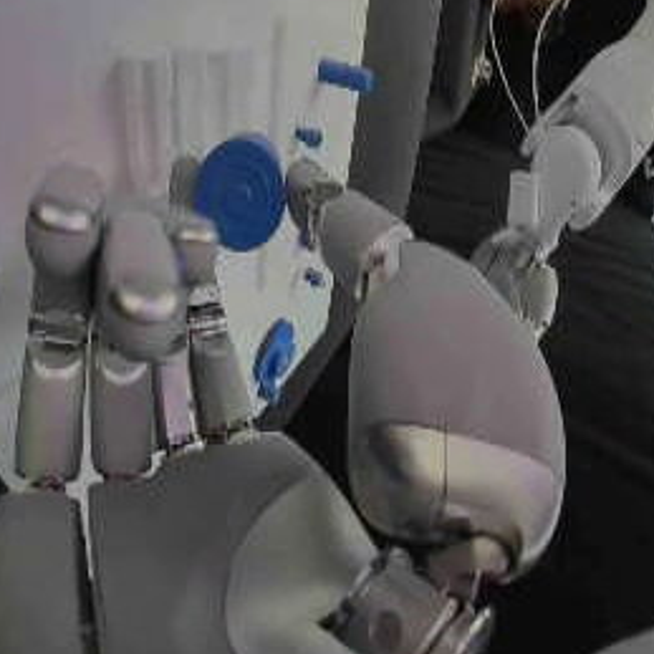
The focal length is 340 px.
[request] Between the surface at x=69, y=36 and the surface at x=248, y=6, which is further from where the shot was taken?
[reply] surface at x=248, y=6
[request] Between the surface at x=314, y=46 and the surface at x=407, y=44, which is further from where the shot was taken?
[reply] surface at x=407, y=44
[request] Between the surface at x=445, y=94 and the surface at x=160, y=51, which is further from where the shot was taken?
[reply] surface at x=445, y=94
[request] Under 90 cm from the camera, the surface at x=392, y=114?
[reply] Yes.
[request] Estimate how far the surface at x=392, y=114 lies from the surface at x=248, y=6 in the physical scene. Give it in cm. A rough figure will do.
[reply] 35
